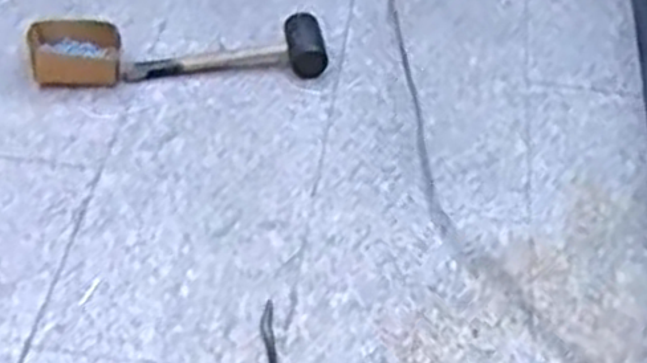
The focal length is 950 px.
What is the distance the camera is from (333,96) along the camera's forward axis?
144.2 cm

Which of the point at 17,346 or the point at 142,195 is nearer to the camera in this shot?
the point at 17,346

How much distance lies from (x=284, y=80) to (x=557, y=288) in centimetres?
52.5

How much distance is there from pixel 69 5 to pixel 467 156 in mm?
694

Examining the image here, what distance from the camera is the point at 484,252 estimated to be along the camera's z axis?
1247mm

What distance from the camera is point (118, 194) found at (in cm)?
129.1

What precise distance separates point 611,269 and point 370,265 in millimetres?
322

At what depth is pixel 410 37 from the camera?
1.54m

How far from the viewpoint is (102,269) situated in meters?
1.21

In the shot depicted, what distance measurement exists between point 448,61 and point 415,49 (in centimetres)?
5.8

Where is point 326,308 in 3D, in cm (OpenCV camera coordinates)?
(0.4, 15.8, 118.1)

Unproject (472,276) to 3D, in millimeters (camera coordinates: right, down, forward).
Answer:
(193, 123, 1222)

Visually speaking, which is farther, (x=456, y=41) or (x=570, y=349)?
(x=456, y=41)

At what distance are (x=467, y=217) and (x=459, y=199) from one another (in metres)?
0.03

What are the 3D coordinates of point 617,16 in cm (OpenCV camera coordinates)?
(50.6, -28.4, 161.5)

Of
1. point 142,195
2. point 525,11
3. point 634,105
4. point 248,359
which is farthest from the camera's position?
point 525,11

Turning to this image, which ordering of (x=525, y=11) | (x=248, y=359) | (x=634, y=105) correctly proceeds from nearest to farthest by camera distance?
(x=248, y=359), (x=634, y=105), (x=525, y=11)

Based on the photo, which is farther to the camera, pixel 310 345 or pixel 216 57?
pixel 216 57

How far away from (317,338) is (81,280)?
1.007 ft

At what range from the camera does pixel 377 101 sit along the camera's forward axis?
56.66 inches

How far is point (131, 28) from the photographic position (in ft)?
5.02

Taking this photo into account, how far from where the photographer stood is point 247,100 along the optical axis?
4.686 feet

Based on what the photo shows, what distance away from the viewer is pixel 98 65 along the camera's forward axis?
1.44 meters
